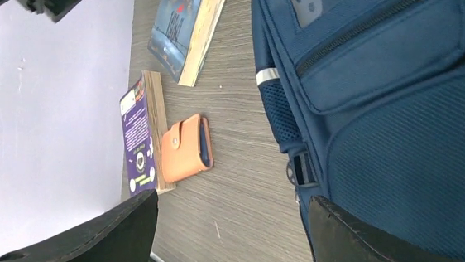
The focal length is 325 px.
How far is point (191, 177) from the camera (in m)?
0.473
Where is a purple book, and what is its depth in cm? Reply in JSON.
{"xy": [138, 141], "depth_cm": 54.9}
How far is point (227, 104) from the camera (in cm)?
41.0
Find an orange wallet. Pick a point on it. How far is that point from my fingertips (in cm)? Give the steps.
Where the fingertips would meet: at (231, 199), depth ≈ 14.9 cm
Orange wallet: at (185, 148), depth ≈ 45.0 cm
Forward = object depth - fingertip depth = 45.0 - 14.9 = 30.1 cm
Right of the fingertips ≈ -6.9 cm
Down from the fingertips ≈ -3.4 cm
Distance = sqrt(forward^2 + right^2 + down^2) = sqrt(30.1^2 + (-6.9)^2 + (-3.4)^2) = 31.1 cm
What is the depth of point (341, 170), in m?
0.222
